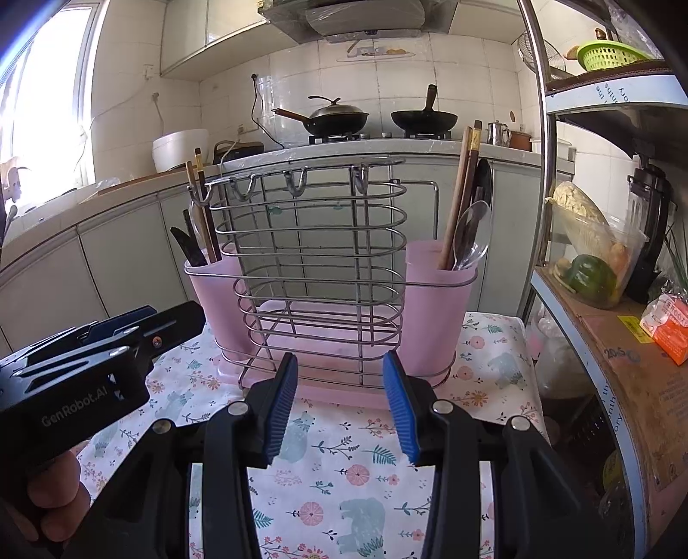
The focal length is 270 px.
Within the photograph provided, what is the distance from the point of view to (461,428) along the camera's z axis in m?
0.07

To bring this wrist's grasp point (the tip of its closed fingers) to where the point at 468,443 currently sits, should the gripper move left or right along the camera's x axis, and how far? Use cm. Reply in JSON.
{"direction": "right", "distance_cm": 3.5}

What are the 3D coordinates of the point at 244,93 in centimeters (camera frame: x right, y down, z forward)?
(-65.0, -131.1, 129.9)

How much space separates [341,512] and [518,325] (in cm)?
35.2

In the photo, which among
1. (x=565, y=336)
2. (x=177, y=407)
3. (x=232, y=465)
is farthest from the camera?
(x=565, y=336)

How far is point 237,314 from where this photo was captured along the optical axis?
26.6 centimetres

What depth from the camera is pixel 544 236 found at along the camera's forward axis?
0.45 meters

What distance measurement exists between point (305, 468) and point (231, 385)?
0.15 metres

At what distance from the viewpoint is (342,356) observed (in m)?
0.27

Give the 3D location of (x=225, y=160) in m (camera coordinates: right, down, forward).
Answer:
(-0.559, -0.633, 1.067)

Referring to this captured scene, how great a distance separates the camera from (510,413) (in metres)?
0.22

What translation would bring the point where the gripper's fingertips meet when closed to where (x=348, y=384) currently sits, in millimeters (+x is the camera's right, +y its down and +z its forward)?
(5, 57, 130)

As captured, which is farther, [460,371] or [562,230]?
[562,230]

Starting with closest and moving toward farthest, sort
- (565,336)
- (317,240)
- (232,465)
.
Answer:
(232,465) < (565,336) < (317,240)

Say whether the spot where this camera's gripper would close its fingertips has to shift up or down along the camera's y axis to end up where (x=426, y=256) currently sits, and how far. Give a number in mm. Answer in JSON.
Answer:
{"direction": "up", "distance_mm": 67}

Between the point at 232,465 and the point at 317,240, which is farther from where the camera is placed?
the point at 317,240

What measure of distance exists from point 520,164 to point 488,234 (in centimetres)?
90.9

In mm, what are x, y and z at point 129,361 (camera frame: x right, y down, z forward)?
(-71, 23, 65)

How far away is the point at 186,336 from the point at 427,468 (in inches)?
8.77

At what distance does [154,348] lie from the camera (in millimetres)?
94

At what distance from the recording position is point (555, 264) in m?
0.41

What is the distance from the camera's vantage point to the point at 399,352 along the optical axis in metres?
0.25

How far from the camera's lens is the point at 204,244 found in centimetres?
26.8

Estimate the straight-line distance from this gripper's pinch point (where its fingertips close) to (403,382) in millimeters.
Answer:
40

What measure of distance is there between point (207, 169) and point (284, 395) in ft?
3.88

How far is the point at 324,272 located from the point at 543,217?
0.90 meters

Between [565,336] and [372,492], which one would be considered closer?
[372,492]
